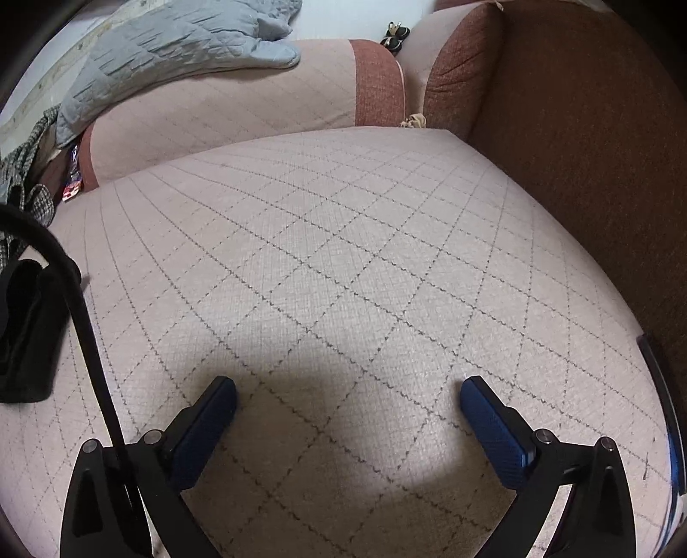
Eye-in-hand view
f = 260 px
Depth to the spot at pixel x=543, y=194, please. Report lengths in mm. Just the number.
259

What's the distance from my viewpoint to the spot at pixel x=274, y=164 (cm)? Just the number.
27

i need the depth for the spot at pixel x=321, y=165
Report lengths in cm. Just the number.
26

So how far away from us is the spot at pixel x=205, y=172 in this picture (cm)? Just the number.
28

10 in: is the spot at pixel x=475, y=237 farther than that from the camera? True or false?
False.

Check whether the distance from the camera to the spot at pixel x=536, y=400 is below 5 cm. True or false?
False.

